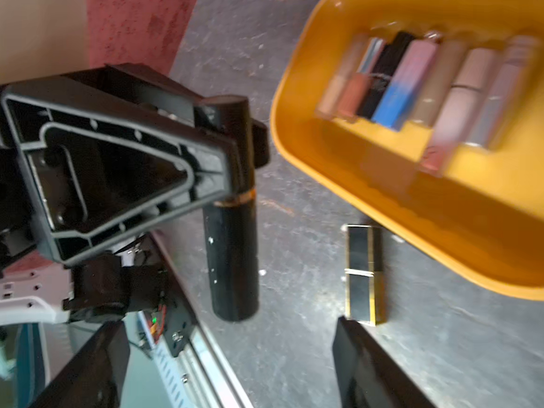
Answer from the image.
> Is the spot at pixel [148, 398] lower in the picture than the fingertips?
yes
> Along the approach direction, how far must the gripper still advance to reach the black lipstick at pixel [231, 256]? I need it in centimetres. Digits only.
2.5
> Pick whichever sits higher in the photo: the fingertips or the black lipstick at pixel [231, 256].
the black lipstick at pixel [231, 256]
